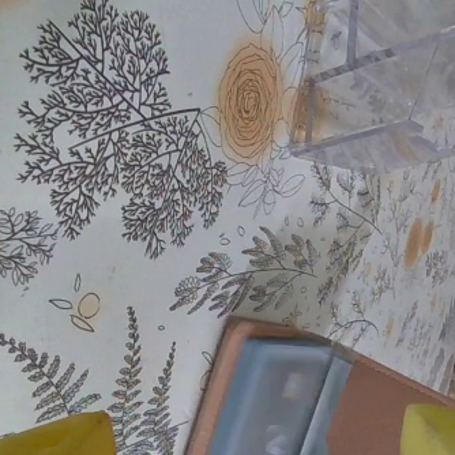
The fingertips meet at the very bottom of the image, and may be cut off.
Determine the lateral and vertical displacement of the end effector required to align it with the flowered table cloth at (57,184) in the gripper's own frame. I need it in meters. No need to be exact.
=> 0.05 left and 0.03 up
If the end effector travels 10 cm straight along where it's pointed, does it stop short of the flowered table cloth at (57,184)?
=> no
